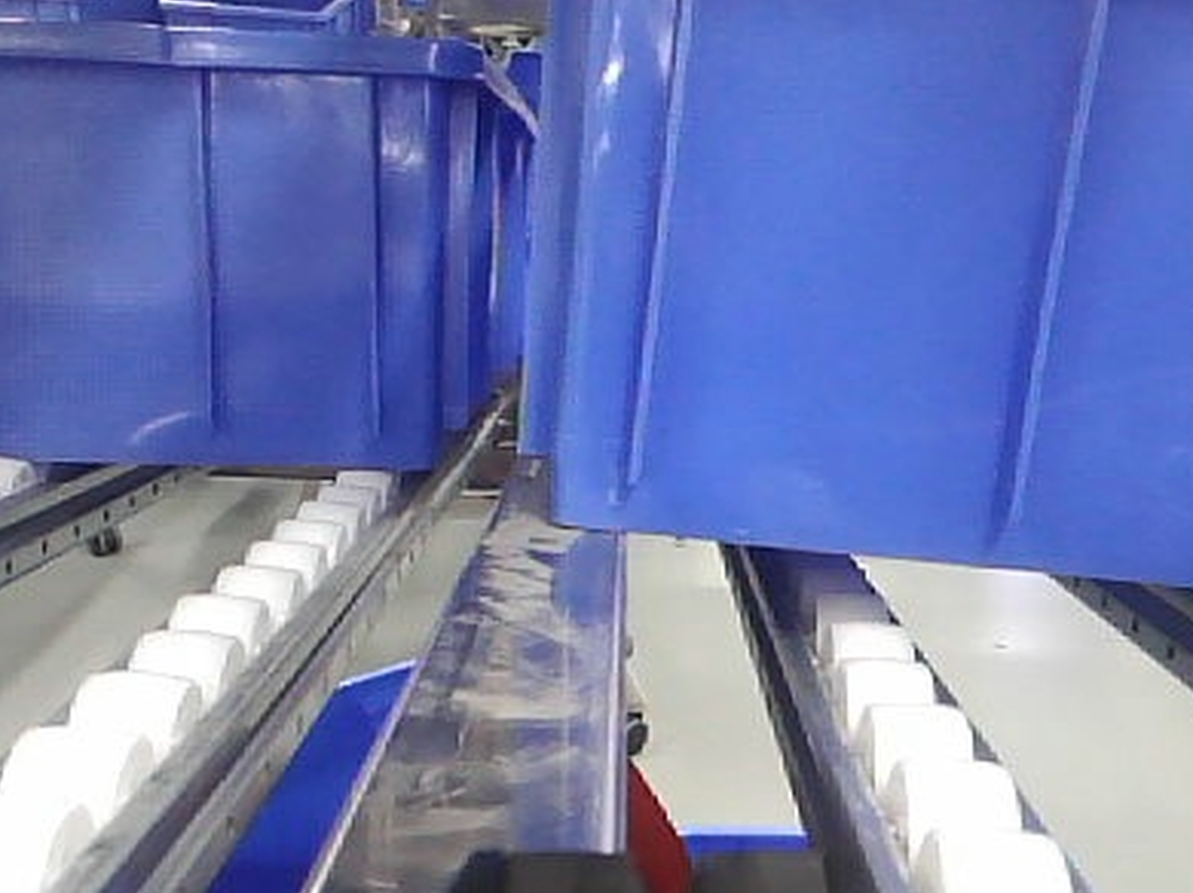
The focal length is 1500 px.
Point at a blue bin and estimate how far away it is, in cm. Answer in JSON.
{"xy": [35, 240], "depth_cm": 58.7}
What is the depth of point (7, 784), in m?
0.30
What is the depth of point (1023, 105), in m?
0.37
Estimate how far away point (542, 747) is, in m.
0.28
